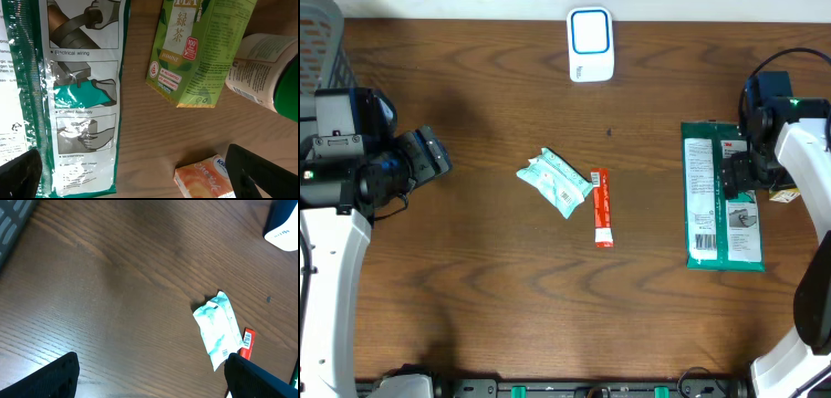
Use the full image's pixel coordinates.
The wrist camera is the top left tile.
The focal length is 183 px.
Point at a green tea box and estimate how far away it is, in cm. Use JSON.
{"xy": [198, 46], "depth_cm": 12.0}
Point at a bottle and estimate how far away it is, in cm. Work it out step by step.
Position in the image: (266, 69)
Edge pixels: (266, 108), (295, 36)
Span in the image = √((295 - 266)² + (108 - 36)²) = 78 px
True span ≈ 6.4 cm
Depth = focal length × true span / span in the image = 183 × 6.4 / 78 = 15.0 cm
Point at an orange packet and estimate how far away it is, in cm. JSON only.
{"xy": [205, 178], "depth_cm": 23.3}
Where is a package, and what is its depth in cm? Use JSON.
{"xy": [36, 80], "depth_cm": 13.3}
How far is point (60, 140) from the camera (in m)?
0.16
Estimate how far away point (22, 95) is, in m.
0.14
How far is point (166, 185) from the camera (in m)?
0.26
